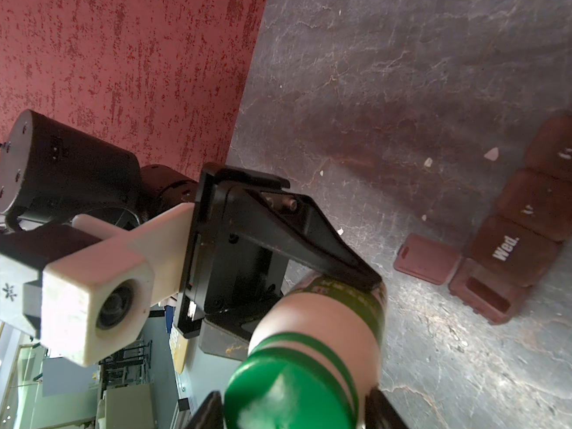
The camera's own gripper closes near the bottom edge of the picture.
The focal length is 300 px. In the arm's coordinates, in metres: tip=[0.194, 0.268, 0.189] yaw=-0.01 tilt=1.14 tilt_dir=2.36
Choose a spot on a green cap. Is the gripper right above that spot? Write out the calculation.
Green cap: at (284, 425)
Going straight down, the gripper lands at: (286, 410)
Gap right in the image ≈ 0.009 m
Gap up in the image ≈ 0.000 m
Image right, in the arm's axes = (cos(yaw), sin(yaw)) = (cos(-0.01), sin(-0.01)) = (1.000, -0.010)
Image up, in the arm's axes = (-sin(yaw), cos(yaw)) = (0.010, 1.000)
Move = gap right * image right + gap up * image up = 0.009 * (1.000, -0.010) + 0.000 * (0.010, 1.000) = (0.009, 0.000) m
Goal = tip + move = (0.194, 0.268) + (0.009, 0.000) = (0.203, 0.268) m
Distance to move = sqrt(0.009^2 + 0.000^2) = 0.009 m
Lined up (within 0.02 m)? 0.009 < 0.02, so yes
